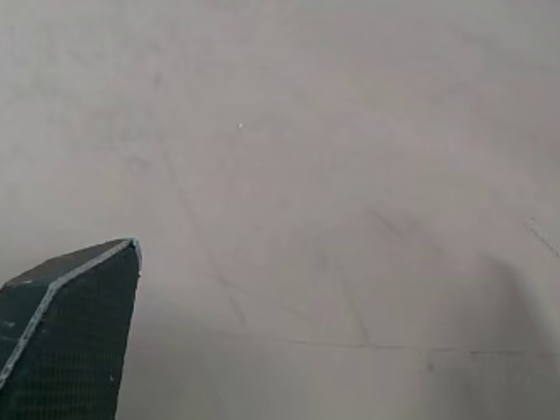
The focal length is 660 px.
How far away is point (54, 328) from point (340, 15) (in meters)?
0.11

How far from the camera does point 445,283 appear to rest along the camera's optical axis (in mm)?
115

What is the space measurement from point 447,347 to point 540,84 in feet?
0.24

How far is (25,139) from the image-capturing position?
0.417 ft

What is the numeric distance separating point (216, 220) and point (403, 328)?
0.125 feet

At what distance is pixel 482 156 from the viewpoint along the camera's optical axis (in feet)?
0.44

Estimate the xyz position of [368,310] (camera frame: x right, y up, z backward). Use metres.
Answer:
(0.015, -0.017, -0.111)

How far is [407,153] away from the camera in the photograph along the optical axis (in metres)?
0.13

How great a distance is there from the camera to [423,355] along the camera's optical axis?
0.11 m

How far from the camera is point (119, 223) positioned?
0.12 meters

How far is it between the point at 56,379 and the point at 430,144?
0.09 meters

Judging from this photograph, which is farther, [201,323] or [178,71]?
[178,71]

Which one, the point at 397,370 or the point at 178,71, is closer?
the point at 397,370

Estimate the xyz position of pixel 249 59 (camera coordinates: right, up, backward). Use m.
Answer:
(-0.006, 0.033, -0.146)

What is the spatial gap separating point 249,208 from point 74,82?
0.05 m

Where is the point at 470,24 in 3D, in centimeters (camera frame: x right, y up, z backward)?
(4.7, 4.5, -16.0)

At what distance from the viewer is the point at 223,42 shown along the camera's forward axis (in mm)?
149

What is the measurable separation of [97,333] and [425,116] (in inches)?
3.41

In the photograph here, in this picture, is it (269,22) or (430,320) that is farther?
(269,22)

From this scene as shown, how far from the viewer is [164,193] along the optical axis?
122mm

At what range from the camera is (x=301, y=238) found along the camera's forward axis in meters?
0.12
